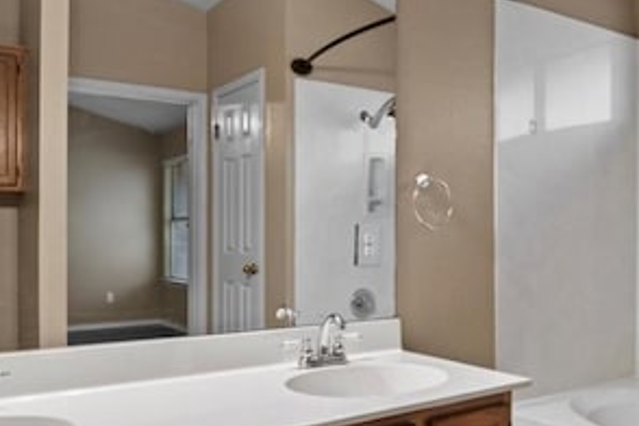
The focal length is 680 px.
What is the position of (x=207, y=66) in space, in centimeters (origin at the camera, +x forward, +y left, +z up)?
(207, 33, 44)

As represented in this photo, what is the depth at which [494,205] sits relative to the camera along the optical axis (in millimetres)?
2706

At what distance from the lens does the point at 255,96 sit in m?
2.15

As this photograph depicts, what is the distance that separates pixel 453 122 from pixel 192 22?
3.50ft

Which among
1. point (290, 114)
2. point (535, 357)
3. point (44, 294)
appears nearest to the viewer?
point (44, 294)

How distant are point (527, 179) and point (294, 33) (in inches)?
47.9

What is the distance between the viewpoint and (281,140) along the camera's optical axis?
220 centimetres

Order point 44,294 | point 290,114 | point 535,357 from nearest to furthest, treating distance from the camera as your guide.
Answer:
1. point 44,294
2. point 290,114
3. point 535,357

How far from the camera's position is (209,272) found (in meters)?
2.06

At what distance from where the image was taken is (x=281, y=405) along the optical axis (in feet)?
5.35

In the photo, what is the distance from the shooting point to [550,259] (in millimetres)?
2902

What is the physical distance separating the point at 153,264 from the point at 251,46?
2.43ft

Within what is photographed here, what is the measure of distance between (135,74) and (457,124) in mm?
1232

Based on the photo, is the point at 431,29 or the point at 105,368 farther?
the point at 431,29

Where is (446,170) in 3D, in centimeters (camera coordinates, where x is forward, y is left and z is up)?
(257, -49, 16)

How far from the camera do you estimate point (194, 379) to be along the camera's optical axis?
1.92 metres

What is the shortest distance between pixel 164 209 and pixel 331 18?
88 centimetres

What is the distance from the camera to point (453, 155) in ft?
8.48

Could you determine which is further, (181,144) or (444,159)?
(444,159)

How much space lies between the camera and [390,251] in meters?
2.42

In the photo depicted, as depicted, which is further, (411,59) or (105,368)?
(411,59)

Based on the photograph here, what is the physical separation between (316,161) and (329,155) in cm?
6

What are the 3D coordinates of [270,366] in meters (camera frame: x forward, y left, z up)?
(2.11, 0.15, -0.48)
